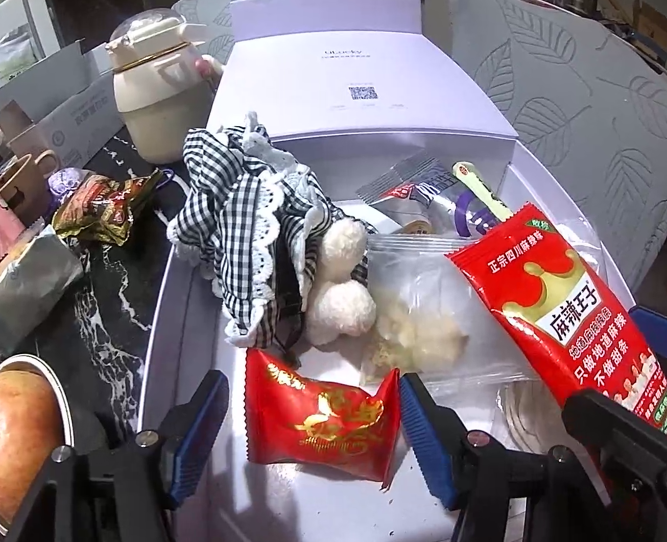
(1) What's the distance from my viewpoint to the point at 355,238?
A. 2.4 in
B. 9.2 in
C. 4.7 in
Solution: C.
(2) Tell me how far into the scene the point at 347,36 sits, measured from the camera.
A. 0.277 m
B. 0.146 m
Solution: A.
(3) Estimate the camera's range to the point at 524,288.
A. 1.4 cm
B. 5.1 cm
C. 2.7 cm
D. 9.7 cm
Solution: D.
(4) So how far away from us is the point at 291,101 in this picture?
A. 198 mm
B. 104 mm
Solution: A.
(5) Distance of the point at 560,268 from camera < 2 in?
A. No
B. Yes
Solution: A.
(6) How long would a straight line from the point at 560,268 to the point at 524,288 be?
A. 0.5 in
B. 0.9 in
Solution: B.
